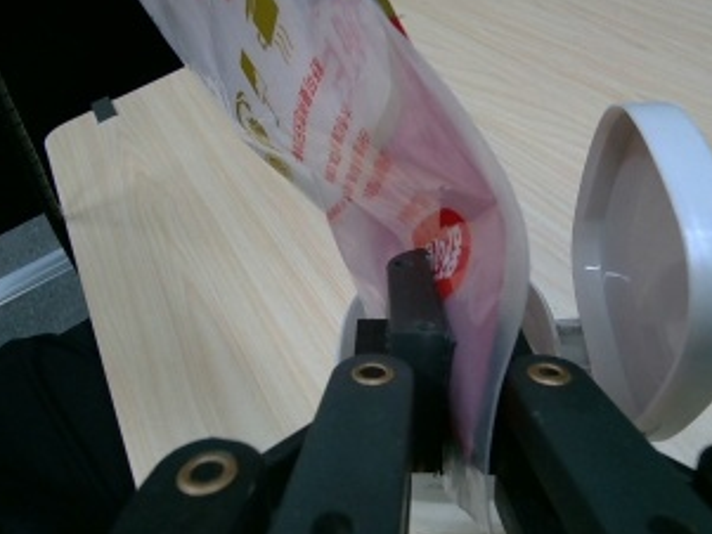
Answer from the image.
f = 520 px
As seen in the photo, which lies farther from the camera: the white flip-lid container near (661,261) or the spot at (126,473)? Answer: The spot at (126,473) lies farther out.
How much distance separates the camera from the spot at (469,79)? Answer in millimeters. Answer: Its depth is about 441 millimeters.
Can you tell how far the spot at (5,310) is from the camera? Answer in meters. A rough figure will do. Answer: 1.30 meters or so.
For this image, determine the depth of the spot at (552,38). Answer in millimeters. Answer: Approximately 451 millimeters.
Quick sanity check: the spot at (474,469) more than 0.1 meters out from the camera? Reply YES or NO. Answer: NO.
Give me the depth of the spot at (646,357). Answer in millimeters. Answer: Looks like 127 millimeters.
